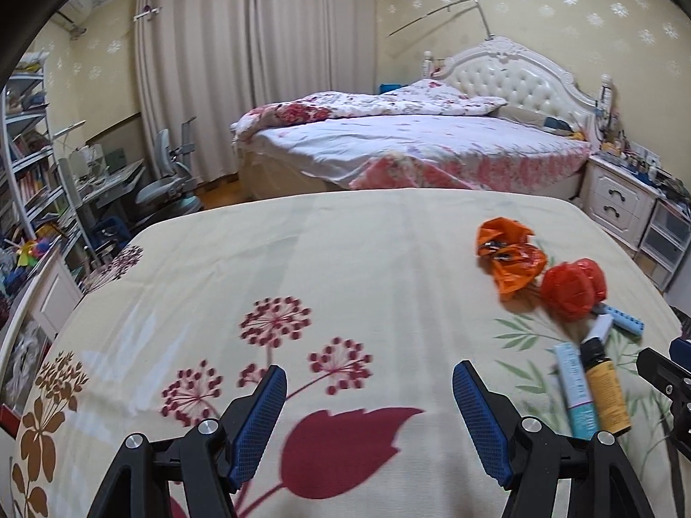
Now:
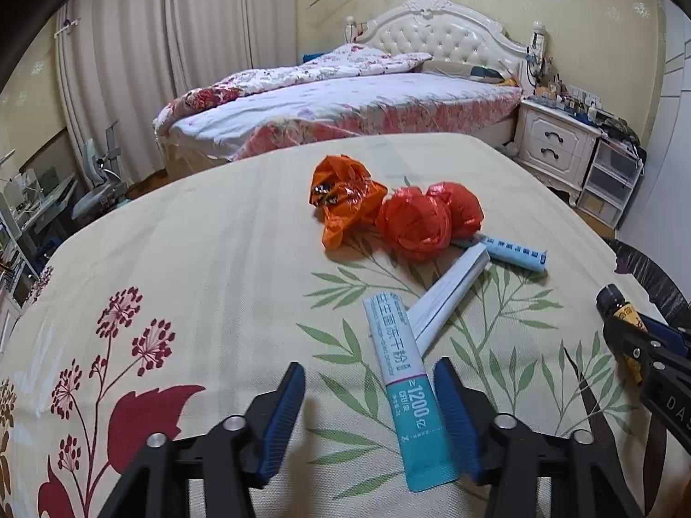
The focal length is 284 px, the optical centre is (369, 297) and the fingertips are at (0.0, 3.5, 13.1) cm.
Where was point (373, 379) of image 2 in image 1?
[555, 405]
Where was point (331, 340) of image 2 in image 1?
[525, 375]
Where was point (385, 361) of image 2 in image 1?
[570, 391]
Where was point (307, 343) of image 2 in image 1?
[508, 376]
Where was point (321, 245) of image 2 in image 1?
[496, 295]
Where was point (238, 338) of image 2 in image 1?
[446, 367]
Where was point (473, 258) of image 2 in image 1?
[607, 324]
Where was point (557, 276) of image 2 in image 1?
[646, 339]
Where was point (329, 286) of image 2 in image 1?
[512, 331]
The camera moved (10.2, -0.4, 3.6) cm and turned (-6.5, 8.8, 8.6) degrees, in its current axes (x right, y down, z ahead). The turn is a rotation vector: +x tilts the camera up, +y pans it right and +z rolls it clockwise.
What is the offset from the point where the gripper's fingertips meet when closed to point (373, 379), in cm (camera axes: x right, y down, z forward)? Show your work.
Same point in image 1: (555, 405)
Lens distortion: too large to triangulate
Depth by eye ~ 13.2 cm
Right of the camera = (x - centre x) * depth / focal length = (373 - 369) * 13.2 / 284 = 0.2 cm
Down from the camera = (y - centre y) * depth / focal length = (379 - 297) * 13.2 / 284 = 3.8 cm
Offset = (right, down, depth) - fingertips = (0.2, 3.8, 13.2) - (0.0, 3.5, 13.1) = (0.2, 0.3, 0.1) cm
Is that point where the fingertips would close? yes
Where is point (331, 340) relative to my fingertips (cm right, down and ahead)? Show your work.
Same point in image 1: (525, 375)
Lens distortion: too large to triangulate
Depth by eye ~ 14.7 cm
Right of the camera = (x - centre x) * depth / focal length = (331 - 369) * 14.7 / 284 = -2.0 cm
Down from the camera = (y - centre y) * depth / focal length = (340 - 297) * 14.7 / 284 = 2.2 cm
Offset = (right, down, depth) - fingertips = (-2.0, 2.2, 14.7) - (0.0, 3.5, 13.1) = (-2.0, -1.3, 1.6) cm
Is that point where the fingertips would close? no
